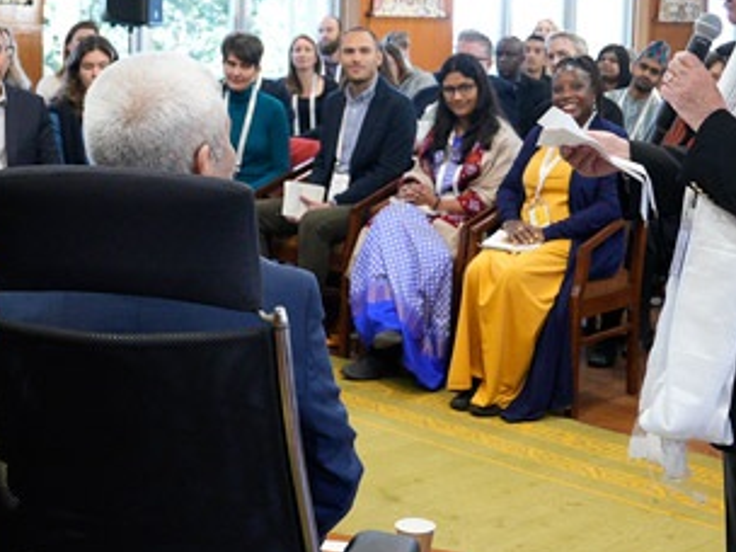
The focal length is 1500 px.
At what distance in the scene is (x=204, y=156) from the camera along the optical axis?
6.82 feet

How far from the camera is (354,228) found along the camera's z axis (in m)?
6.27

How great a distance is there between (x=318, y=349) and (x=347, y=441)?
141 mm

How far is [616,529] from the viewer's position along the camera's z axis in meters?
4.22

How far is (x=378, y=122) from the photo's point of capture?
6.41 metres

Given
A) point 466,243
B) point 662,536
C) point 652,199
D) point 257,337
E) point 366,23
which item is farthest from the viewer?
point 366,23

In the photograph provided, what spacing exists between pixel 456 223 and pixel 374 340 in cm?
58

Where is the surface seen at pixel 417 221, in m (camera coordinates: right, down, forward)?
(0.20, -0.22, 6.01)

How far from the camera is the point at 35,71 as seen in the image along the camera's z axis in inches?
336

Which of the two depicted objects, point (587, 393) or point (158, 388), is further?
point (587, 393)

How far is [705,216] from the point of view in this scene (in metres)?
2.47

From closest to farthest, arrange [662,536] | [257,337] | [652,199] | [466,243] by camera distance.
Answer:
1. [257,337]
2. [652,199]
3. [662,536]
4. [466,243]

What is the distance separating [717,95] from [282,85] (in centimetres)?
570

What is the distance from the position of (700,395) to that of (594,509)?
200cm

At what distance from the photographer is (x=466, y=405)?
558 cm

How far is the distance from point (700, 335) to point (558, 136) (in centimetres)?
43

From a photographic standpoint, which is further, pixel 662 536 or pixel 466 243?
pixel 466 243

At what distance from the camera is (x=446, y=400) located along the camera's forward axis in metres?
5.71

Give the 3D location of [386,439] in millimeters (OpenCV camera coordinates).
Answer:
(62, 552, 5095)

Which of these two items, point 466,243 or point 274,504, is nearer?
point 274,504

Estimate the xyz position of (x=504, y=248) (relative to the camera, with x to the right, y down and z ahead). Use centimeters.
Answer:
(52, -11, 567)

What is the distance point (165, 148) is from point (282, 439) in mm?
522

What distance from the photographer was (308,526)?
1762mm
